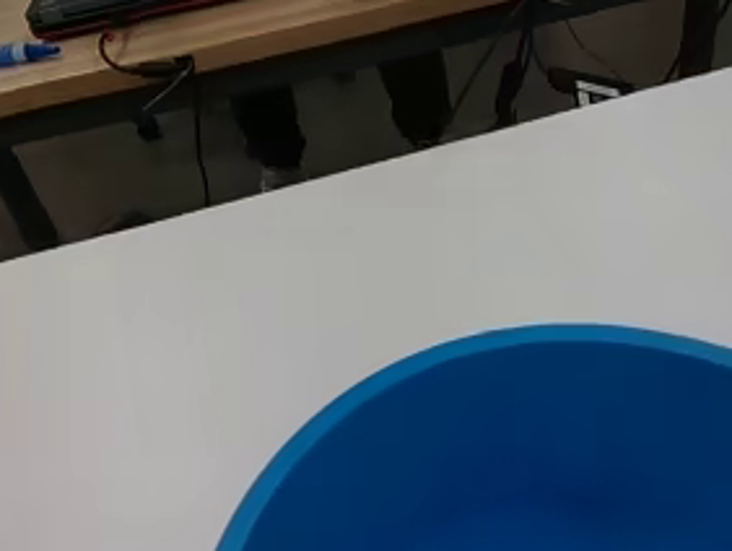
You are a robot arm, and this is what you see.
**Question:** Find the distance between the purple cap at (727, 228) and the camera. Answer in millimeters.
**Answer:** I can't see the purple cap here.

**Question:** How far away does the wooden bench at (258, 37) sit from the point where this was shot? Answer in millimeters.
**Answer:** 917 mm

